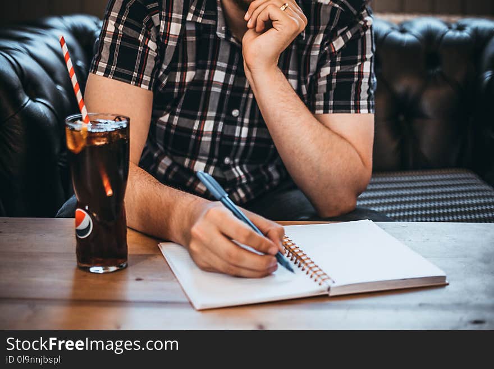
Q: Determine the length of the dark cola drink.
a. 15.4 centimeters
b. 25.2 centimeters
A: a
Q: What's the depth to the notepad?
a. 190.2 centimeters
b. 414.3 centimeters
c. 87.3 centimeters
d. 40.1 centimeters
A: c
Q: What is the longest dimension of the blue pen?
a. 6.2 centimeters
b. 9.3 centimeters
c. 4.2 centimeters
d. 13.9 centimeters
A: d
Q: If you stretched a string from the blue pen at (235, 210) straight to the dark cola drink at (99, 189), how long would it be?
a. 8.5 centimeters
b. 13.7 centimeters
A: b
